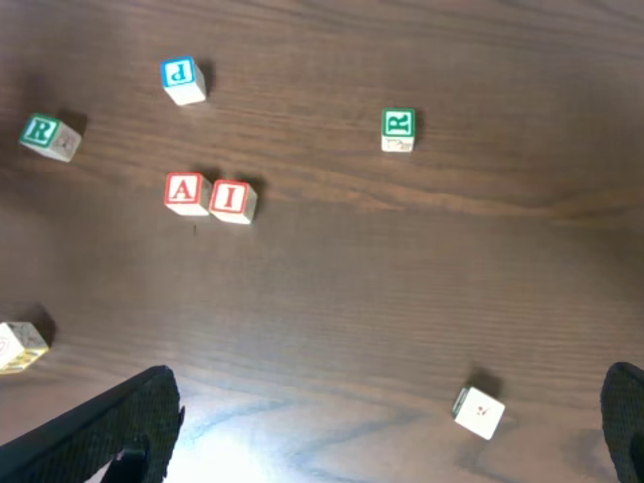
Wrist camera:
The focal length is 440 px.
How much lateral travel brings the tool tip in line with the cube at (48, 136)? 30.9 cm left
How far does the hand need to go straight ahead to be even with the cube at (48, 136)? 32.4 cm
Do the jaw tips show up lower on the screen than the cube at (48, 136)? yes
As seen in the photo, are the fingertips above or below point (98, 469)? above
